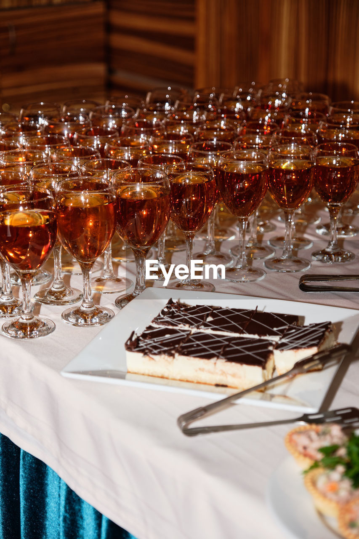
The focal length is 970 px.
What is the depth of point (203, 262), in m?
1.310
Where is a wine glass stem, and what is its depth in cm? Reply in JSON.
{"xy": [188, 253], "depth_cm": 124.1}
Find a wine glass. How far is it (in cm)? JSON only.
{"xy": [86, 237], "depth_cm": 107.5}
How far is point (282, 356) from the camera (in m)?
0.931
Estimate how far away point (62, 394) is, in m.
0.963
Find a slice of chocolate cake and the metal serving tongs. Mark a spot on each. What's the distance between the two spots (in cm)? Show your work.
Slice of chocolate cake: pixel (199, 357), depth ≈ 91.8 cm
Metal serving tongs: pixel (224, 402), depth ≈ 88.7 cm
Difference across the image ≈ 4.5 cm
Depth difference = 91.8 - 88.7 = 3.1 cm
Distance = √(difference across the image² + depth difference²) = √(4.5² + 3.1²) = 5.5 cm
